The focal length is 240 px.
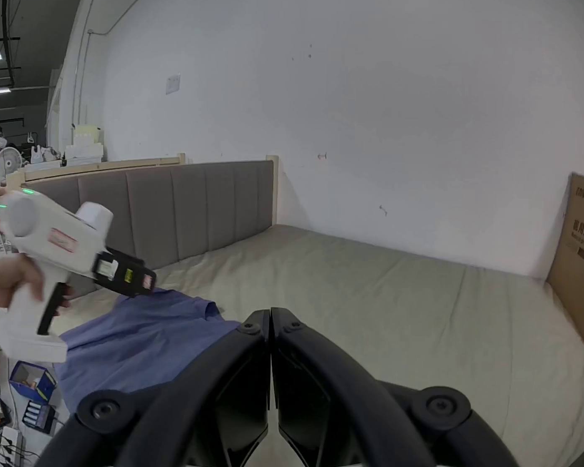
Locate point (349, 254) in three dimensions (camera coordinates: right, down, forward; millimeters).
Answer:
(238, 91, 973)

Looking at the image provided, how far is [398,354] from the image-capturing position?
0.458 metres

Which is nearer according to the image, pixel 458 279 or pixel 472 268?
pixel 458 279

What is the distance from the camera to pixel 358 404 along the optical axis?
0.052m

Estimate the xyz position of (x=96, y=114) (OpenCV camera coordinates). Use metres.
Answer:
(-3.301, -1.940, 2.720)

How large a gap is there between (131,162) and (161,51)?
4.251 ft

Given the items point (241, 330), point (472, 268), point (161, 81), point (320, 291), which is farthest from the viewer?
point (161, 81)

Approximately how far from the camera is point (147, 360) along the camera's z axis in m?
0.375

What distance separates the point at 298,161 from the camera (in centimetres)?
120.4

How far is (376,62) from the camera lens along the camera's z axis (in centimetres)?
85.0

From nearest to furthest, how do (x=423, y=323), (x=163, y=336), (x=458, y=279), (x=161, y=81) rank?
(x=163, y=336), (x=423, y=323), (x=458, y=279), (x=161, y=81)

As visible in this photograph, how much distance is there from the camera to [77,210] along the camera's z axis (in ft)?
1.518

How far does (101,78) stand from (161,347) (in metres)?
4.563

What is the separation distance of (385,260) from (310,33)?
1177mm

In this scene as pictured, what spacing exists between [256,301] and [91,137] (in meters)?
3.633

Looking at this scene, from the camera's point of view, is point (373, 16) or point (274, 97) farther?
point (274, 97)

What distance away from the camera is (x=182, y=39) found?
1393mm

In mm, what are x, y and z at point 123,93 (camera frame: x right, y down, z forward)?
(-2088, -1700, 2091)

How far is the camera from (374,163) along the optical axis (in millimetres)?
1011

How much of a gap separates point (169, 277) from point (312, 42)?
126.7cm

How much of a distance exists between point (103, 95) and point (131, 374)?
4.277 metres

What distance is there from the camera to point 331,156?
1107mm

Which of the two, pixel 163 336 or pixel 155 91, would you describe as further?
pixel 155 91
